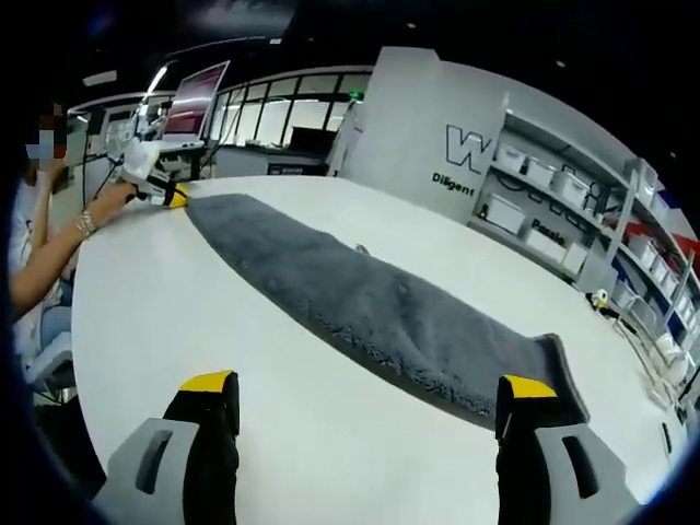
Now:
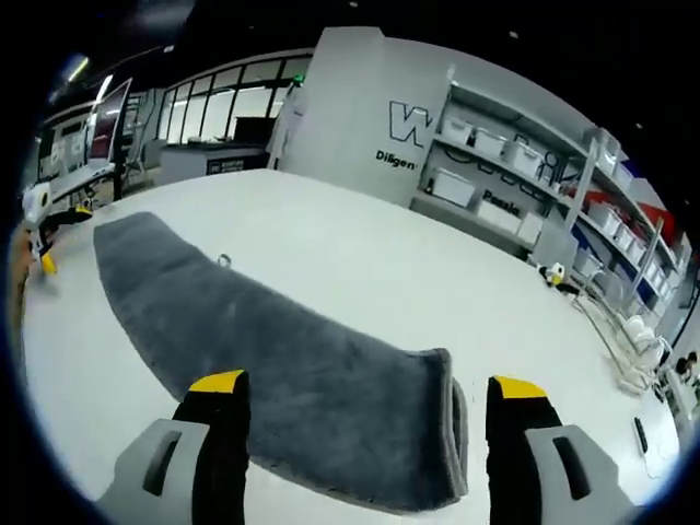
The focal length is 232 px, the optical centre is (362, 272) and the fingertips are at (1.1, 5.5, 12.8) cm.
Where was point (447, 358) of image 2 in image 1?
[558, 340]
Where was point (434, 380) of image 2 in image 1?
[547, 354]
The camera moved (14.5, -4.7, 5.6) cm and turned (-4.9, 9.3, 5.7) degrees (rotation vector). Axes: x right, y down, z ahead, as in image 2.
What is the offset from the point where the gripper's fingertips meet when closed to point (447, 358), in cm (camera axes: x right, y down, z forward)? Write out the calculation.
Match in image 1: (558, 340)
Lens distortion: too large to triangulate
Estimated depth ≈ 21.8 cm
Right of the camera ≈ 8.8 cm
Down from the camera ≈ 9.0 cm
From the fingertips = (right, down, depth) - fingertips = (8.8, 9.0, 21.8) - (1.1, 5.5, 12.8) = (7.7, 3.5, 9.0) cm
If I closed now, would that point be between the fingertips? no
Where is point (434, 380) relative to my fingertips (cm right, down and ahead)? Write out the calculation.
Match in image 1: (547, 354)
Lens distortion: too large to triangulate
Estimated depth ≈ 21.8 cm
Right of the camera ≈ 7.6 cm
Down from the camera ≈ 11.4 cm
From the fingertips = (right, down, depth) - fingertips = (7.6, 11.4, 21.8) - (1.1, 5.5, 12.8) = (6.5, 5.9, 9.0) cm
If I closed now, would that point be between the fingertips? no
